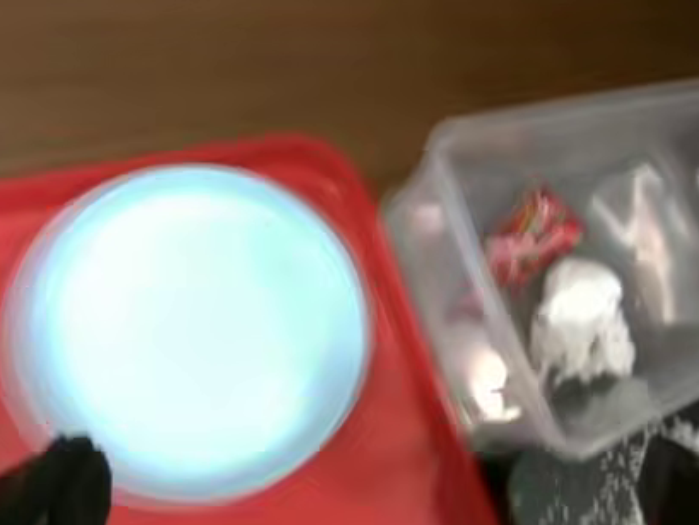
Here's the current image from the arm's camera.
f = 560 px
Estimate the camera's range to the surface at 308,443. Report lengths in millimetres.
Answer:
306 millimetres
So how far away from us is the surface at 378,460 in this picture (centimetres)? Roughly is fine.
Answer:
33 centimetres
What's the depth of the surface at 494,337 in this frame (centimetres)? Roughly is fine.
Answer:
28 centimetres
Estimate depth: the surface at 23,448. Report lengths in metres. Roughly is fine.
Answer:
0.28 metres
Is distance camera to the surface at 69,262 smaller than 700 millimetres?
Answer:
Yep
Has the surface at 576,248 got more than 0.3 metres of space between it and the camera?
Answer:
Yep
